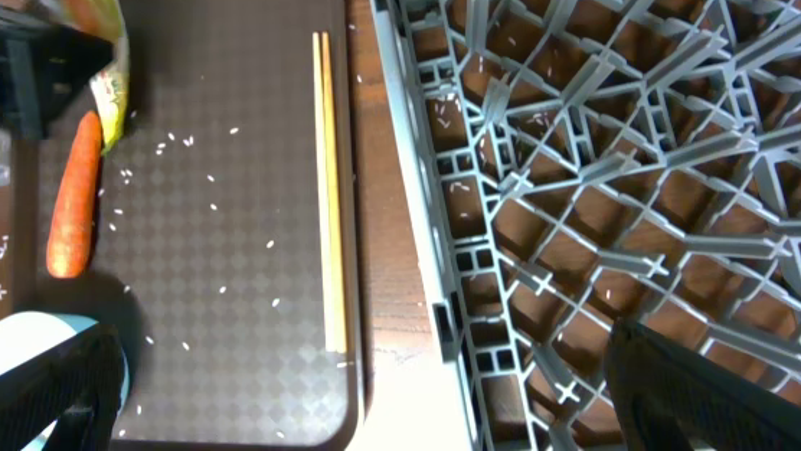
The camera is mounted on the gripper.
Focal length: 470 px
The approach-axis offset between the TCP and the light-blue cup at (x=28, y=333) is 194 mm.
The sideways correction needed to align the end effector with the light-blue cup at (x=28, y=333) is 252 mm left.
